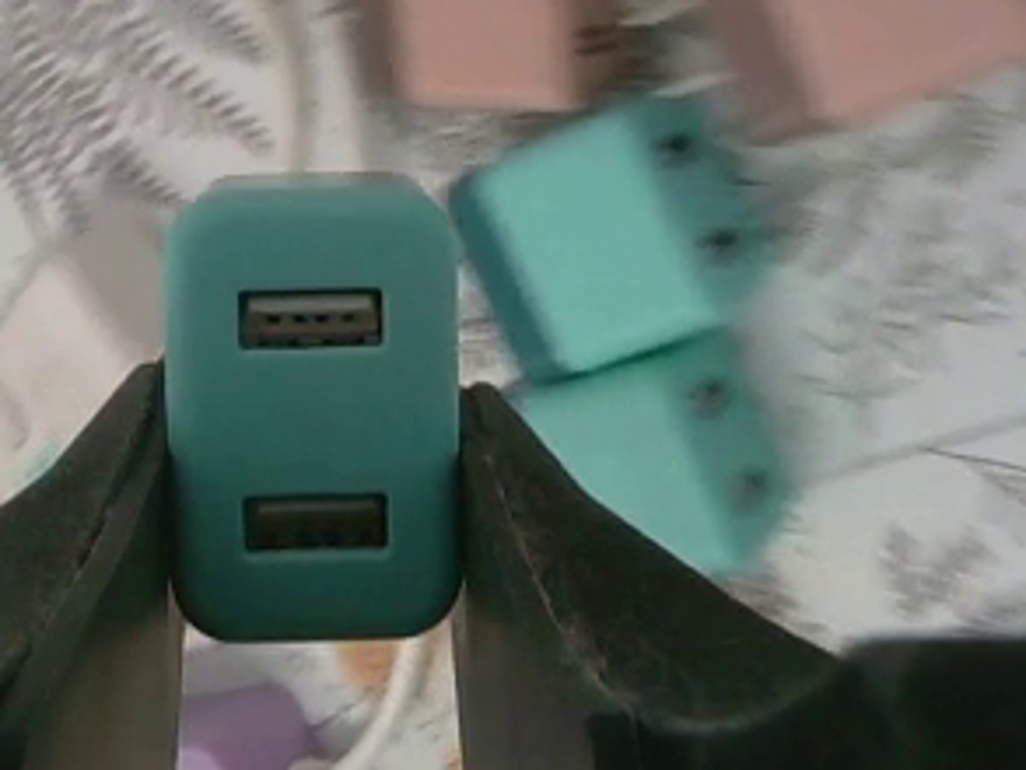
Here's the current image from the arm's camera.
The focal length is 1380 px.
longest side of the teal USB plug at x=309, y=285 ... 4.0 cm
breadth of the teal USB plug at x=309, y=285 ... 2.5 cm
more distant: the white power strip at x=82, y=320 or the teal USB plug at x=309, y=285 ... The white power strip
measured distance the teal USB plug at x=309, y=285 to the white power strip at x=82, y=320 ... 21.9 cm
